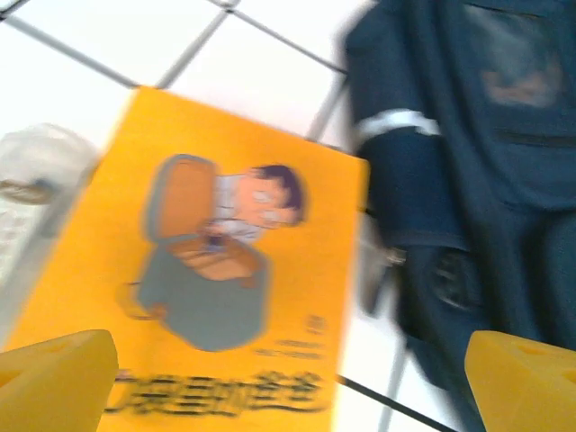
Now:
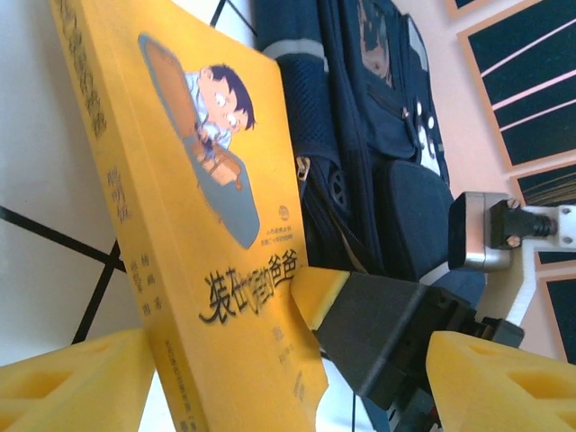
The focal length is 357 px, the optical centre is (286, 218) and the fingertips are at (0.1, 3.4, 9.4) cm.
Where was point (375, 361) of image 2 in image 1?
out of view
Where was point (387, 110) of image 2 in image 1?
[551, 146]
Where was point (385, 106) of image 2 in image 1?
[546, 142]
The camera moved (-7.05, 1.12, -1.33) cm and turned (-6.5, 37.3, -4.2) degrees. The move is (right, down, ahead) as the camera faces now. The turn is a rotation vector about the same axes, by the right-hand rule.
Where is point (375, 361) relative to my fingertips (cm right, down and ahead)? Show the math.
In image 1: out of view, so can't triangulate
Estimated depth ≈ 15.9 cm
Right of the camera = (x - centre x) × depth / focal length = (375 - 286) × 15.9 / 357 = 4.0 cm
Down from the camera = (y - centre y) × depth / focal length = (361 - 218) × 15.9 / 357 = 6.4 cm
From the fingertips = (right, down, depth) - fingertips = (4.0, 6.4, 15.9) - (0.1, 3.4, 9.4) = (3.9, 3.0, 6.5) cm
Would closing now pinch that exact spot? no
